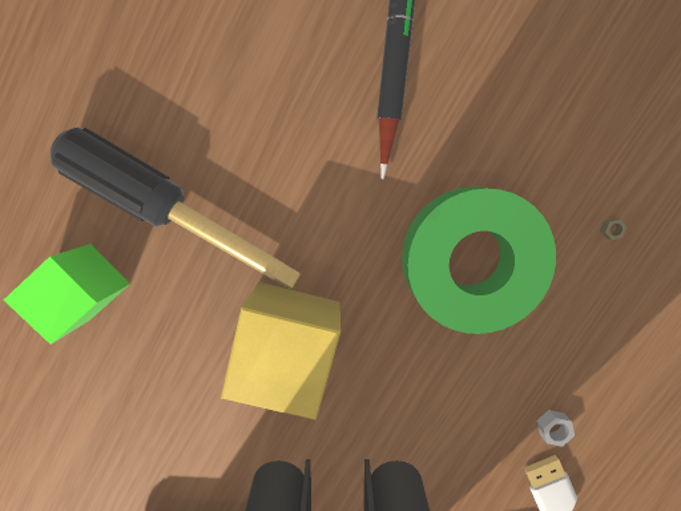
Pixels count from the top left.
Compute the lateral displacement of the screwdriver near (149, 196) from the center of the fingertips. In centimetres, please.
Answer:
left by 8.6 cm
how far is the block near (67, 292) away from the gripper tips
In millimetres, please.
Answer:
approx. 155 mm
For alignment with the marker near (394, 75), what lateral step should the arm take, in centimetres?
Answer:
right by 2.6 cm
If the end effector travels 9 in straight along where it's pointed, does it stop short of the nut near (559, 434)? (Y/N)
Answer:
N
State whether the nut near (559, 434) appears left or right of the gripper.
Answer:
right
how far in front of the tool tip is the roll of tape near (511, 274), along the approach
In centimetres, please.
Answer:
approx. 10.9 cm
